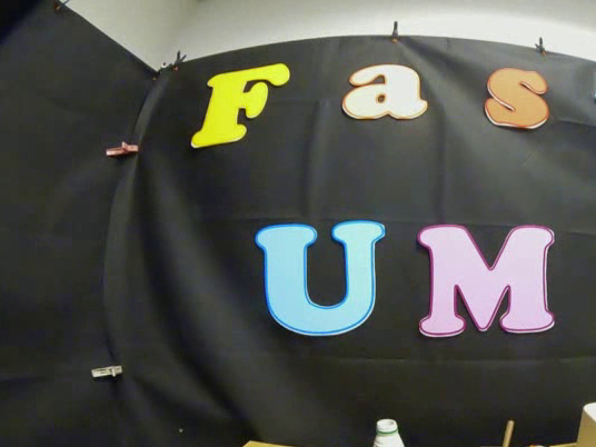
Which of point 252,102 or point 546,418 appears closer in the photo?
point 546,418

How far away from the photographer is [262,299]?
0.921 metres

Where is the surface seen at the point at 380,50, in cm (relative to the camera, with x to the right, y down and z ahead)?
(20.5, -65.5, 103.4)

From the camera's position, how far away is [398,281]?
84.4cm

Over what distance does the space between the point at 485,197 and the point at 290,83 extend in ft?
2.363

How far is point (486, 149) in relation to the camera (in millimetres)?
861

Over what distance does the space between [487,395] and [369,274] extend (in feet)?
1.549

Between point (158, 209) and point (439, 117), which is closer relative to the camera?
point (439, 117)

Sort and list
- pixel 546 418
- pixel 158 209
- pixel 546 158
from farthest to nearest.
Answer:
pixel 158 209 → pixel 546 158 → pixel 546 418

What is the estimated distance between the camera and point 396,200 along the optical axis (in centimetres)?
89.4

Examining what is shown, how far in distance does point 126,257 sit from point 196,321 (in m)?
0.337

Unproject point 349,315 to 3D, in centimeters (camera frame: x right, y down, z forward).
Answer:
(12.4, 25.8, 85.4)

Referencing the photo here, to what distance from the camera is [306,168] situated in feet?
3.208

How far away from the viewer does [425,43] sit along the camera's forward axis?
1001 mm

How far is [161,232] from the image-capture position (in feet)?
3.398

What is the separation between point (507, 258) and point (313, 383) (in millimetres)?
628

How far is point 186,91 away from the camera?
1.188 metres

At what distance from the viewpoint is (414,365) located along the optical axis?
0.782m

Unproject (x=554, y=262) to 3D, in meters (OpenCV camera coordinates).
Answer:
(0.646, 0.094, 0.731)

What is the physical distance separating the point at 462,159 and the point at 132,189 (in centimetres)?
100.9

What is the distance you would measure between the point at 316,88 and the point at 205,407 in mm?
1094

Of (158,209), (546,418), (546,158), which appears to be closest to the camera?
(546,418)

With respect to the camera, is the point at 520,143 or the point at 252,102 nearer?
the point at 520,143
